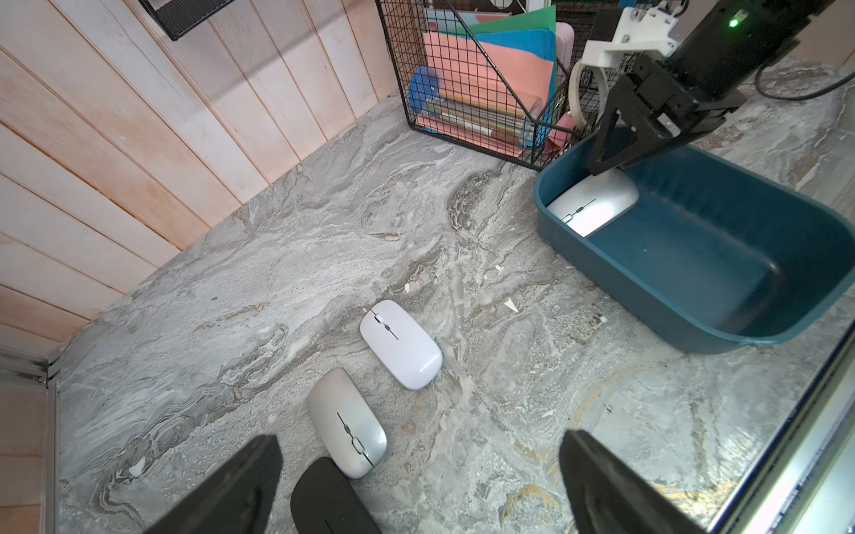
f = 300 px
<question>To tow the storage box at x=693, y=259 further from the centre of the photo, which side of it should the rope be tied to, right or left?</question>
<answer>right</answer>
<question>Within the frame, could more equal-width items be lined up side by side to the left of the storage box at x=693, y=259 than to its right?</question>
<answer>yes</answer>
<question>If you pan a magnifier upward starting at the photo's bottom edge, which of the white mouse at x=401, y=345 or the black mouse at x=328, y=499 does it pass over first?</question>
<answer>the black mouse</answer>
<question>In pixel coordinates with the origin at the top-left and y increasing downward, which has the smaller y value: the black mouse at x=328, y=499 or the white mouse at x=401, y=345?</question>
<answer>the white mouse</answer>
